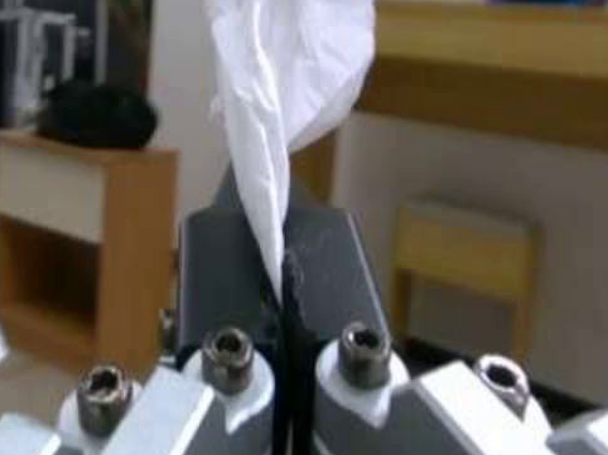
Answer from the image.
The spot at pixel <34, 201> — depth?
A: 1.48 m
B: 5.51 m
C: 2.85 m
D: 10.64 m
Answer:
A: 1.48 m
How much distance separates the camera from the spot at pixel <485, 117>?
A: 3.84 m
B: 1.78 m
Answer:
B: 1.78 m
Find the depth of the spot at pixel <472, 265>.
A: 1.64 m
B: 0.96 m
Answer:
A: 1.64 m
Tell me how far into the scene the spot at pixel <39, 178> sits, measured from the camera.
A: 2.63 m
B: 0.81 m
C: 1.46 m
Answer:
C: 1.46 m
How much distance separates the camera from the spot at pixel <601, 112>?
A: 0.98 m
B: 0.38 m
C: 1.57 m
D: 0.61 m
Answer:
C: 1.57 m
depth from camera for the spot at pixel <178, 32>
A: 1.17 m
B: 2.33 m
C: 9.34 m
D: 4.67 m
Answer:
B: 2.33 m
